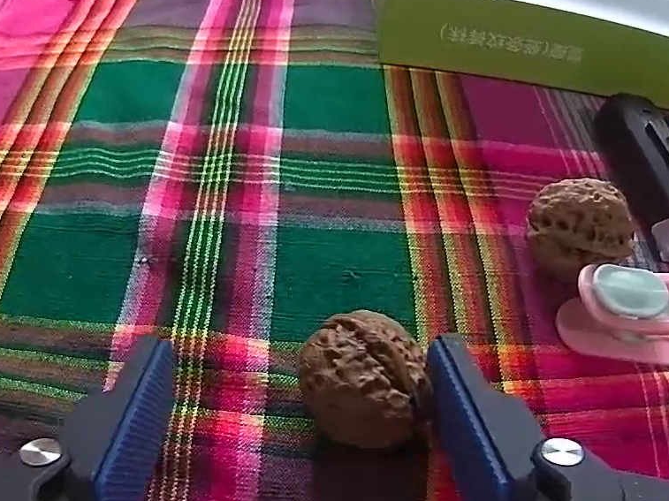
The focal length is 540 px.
### The brown walnut is how far from the camera?
10.9 cm

### The open green-and-white box is how far from the camera?
17.7 cm

### How wide is the brown walnut from the gripper's point of view?
2.8 cm

